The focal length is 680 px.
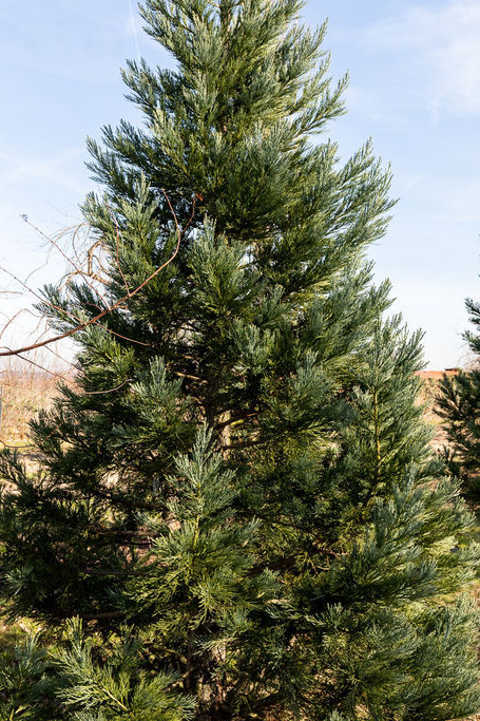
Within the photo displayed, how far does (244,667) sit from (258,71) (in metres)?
4.18

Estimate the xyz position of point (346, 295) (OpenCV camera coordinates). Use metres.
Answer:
(0.73, -0.46, 4.63)

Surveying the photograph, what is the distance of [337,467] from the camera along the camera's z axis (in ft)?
15.2

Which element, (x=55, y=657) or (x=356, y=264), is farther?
(x=356, y=264)

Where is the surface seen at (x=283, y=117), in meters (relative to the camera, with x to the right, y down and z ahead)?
(0.36, -2.00, 5.37)

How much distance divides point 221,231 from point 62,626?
298cm

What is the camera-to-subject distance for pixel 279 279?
488 centimetres

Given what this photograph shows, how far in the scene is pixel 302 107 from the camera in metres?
5.41

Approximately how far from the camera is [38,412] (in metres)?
5.08

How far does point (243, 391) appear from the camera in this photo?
4.74 meters

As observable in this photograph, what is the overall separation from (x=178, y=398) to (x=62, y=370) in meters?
0.92

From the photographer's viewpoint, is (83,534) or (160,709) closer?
(160,709)

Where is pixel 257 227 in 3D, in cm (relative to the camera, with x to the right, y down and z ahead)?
(13, -99, 490)

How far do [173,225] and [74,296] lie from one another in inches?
36.7

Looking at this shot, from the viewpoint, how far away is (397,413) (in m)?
4.68

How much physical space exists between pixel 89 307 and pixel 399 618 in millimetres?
2878

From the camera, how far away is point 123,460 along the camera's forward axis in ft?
16.3

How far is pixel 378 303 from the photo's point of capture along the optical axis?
4963mm

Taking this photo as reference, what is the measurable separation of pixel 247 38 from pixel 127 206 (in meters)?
1.77

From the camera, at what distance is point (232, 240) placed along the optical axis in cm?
498

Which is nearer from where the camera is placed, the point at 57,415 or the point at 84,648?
the point at 84,648
